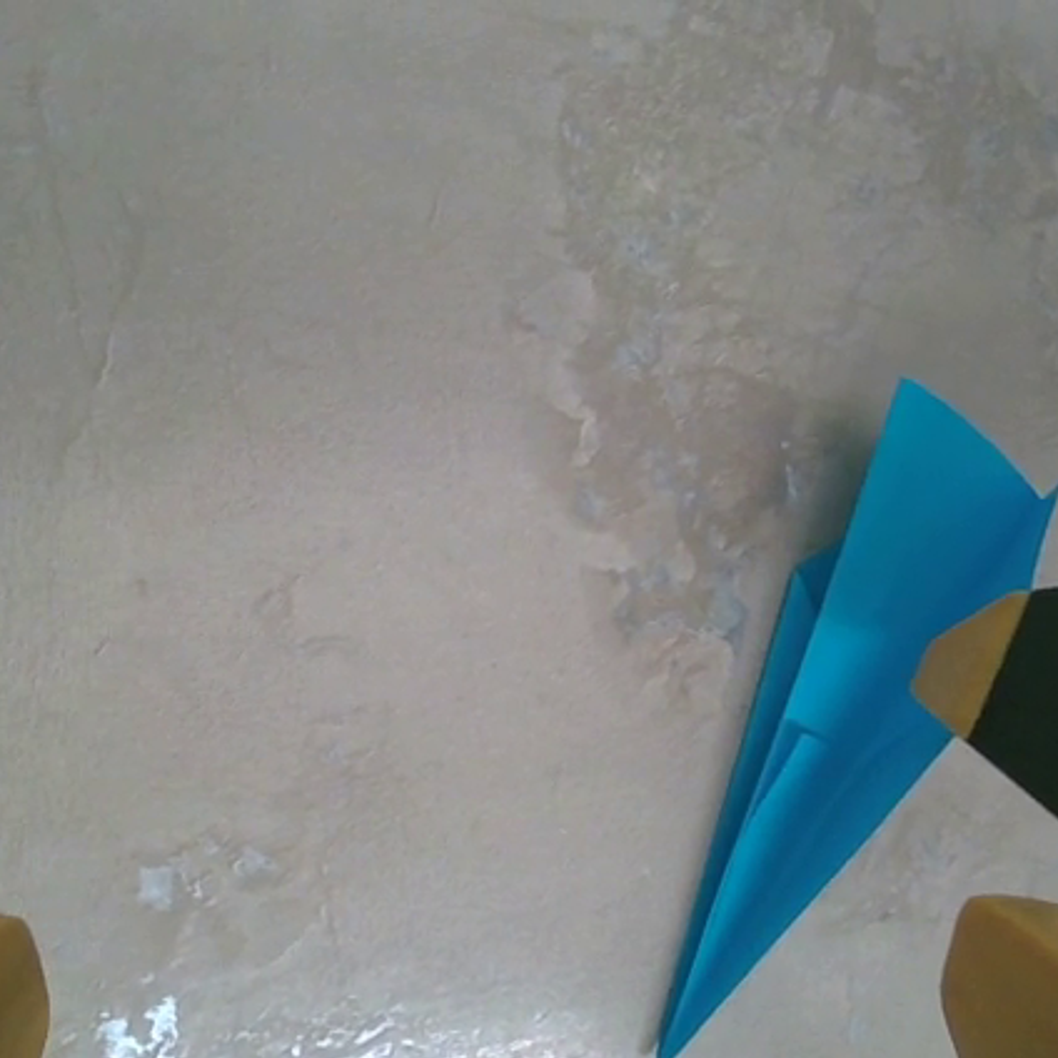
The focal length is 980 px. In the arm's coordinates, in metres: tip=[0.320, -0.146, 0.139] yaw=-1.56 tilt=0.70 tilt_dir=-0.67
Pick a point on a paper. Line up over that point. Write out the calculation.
Paper: pixel (949, 522)
Where the gripper would land: (205, 791)
Gap right in the image ≈ 0.209 m
Gap up in the image ≈ 0.070 m
Image right, in the arm's axes = (cos(yaw), sin(yaw)) = (cos(-1.56), sin(-1.56)) = (0.011, -1.000)
Image up, in the arm's axes = (-sin(yaw), cos(yaw)) = (1.000, 0.011)
Move = gap right · image right + gap up · image up = 0.209 · (0.011, -1.000) + 0.070 · (1.000, 0.011) = (0.072, -0.208) m
New position = tip + move = (0.320, -0.146) + (0.072, -0.208) = (0.392, -0.354) m
Distance to move = √(0.072² + (-0.208)²) = 0.220 m
Already lined up (within 0.02 m)? 0.220 ≥ 0.02, so no
